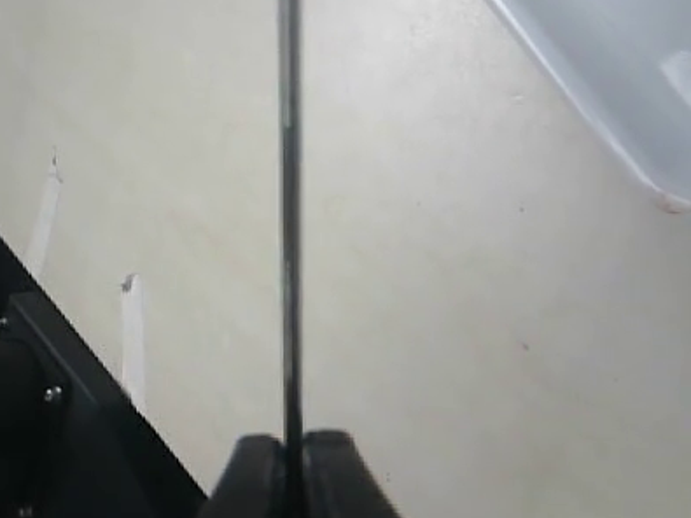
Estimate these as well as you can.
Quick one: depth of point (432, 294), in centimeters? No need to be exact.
Point (432, 294) sits about 27 centimeters away.
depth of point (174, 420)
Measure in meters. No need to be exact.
About 0.38 meters from the camera.
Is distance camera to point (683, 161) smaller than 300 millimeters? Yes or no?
yes
